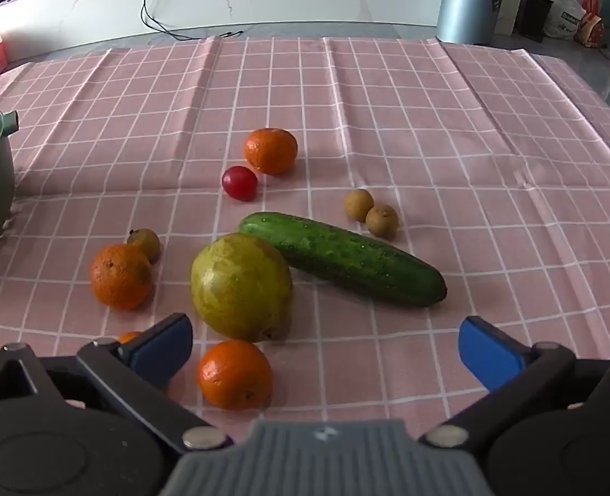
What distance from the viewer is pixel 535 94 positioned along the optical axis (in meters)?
0.491

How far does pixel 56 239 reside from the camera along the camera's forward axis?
0.324 m

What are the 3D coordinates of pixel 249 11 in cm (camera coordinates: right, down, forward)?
(-24.3, -97.6, 151.1)

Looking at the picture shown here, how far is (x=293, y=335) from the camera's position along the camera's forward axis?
276 millimetres

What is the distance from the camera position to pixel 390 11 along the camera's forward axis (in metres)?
1.542

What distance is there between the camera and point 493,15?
4.345ft

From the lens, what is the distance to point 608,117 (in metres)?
0.470

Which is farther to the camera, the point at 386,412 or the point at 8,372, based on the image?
the point at 386,412

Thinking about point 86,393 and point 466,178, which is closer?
point 86,393

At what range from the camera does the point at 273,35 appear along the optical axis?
1.482m

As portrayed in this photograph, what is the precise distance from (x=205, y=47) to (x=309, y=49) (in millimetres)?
153

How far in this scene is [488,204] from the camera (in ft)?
1.156

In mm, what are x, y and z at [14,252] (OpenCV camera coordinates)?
(-268, 9, 312)

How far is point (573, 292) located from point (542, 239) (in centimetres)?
5.8

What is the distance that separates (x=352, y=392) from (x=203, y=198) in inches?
8.12

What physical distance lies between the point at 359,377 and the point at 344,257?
0.080 metres

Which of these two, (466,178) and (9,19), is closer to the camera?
(466,178)
